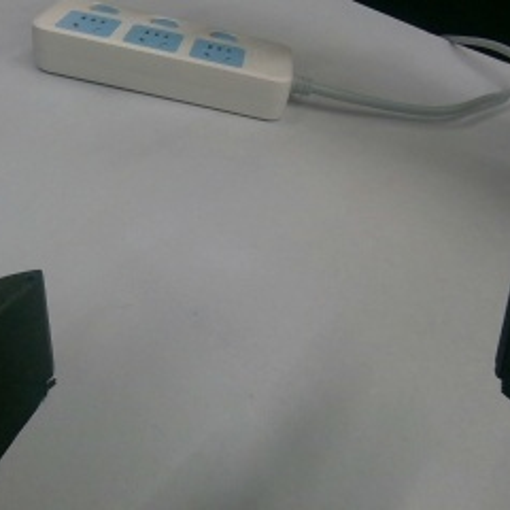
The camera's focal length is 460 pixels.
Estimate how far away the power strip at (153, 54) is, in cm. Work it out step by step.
Actual size ≈ 16.2 cm
Opposite edges: (35, 28), (292, 85)
Apparent size = √((292 - 35)² + (85 - 28)²) = 263 px
Distance = focal length · actual size / apparent size = 460 · 16.2 / 263 = 28.3 cm
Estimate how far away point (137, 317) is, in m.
0.176
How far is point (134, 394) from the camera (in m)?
0.154
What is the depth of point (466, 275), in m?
0.231
